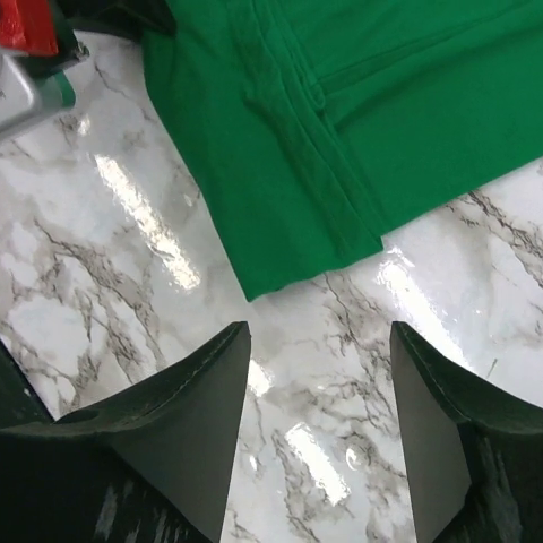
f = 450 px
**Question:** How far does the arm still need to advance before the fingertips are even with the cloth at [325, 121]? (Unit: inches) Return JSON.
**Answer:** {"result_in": 6.1}

